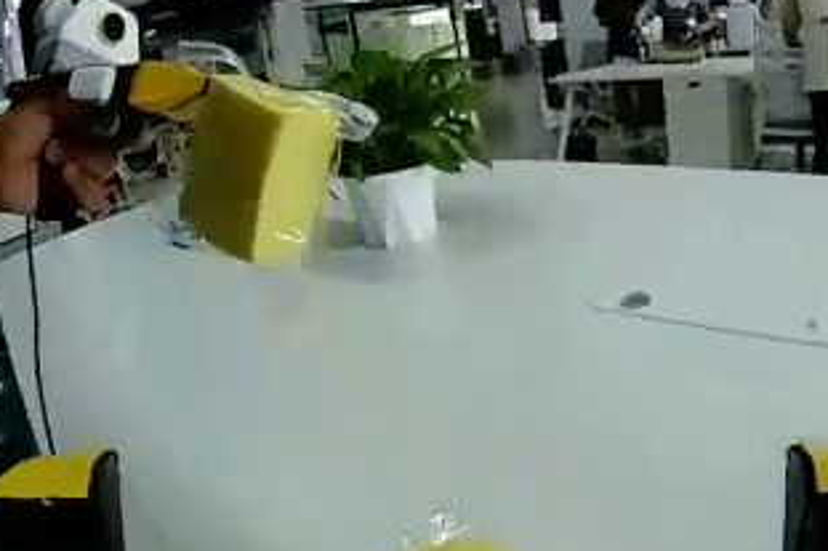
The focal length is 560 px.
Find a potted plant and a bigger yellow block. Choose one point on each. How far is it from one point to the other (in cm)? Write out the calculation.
Potted plant: at (424, 139), depth: about 85.7 cm
Bigger yellow block: at (264, 147), depth: about 24.9 cm
Difference in the image plane: about 9.0 cm
Depth difference = 85.7 - 24.9 = 60.8 cm
Distance = sqrt(difference in the image plane^2 + depth difference^2) = sqrt(9.0^2 + 60.8^2) = 61.5 cm
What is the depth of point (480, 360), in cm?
56.5
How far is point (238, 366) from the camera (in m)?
0.619
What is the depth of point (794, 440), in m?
0.355
